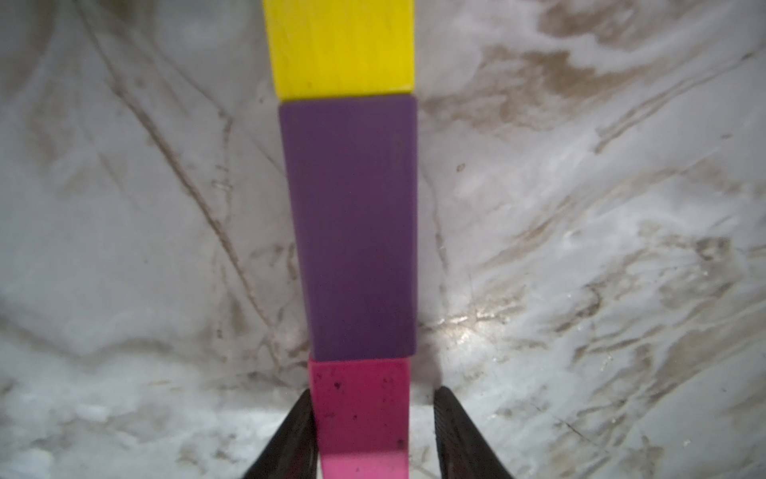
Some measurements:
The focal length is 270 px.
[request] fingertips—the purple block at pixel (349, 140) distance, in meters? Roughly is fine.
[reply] 0.08 meters.
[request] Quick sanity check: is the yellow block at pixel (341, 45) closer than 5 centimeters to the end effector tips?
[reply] Nope
